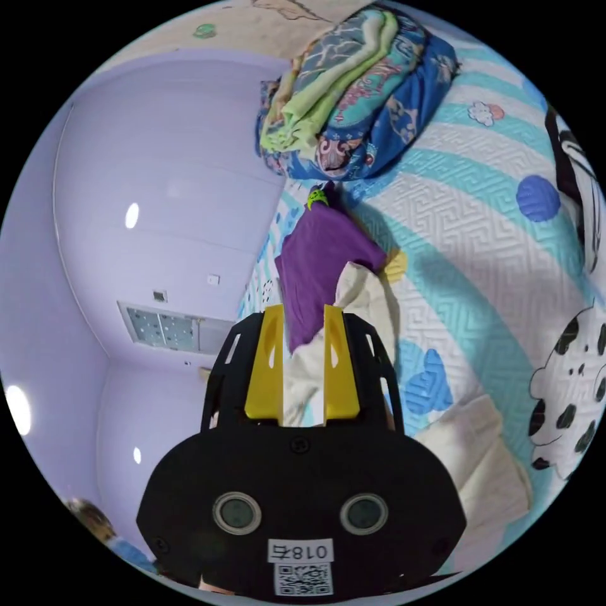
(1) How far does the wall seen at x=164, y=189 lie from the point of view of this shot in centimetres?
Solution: 73.6 cm.
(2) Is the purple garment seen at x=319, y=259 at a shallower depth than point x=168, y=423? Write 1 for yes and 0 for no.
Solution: 1
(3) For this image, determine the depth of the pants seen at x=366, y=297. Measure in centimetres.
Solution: 24.6 cm.
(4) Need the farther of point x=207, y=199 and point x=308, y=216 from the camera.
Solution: Point x=207, y=199.
